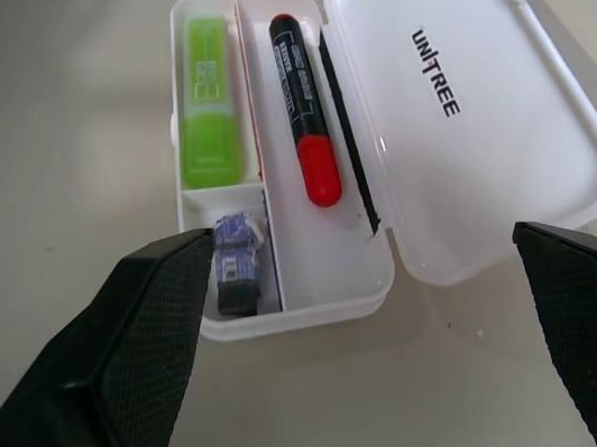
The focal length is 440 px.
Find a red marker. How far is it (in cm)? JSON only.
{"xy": [304, 119], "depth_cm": 21.8}
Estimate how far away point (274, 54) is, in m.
0.248
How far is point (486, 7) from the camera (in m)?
0.180
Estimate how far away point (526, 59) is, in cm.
16.3
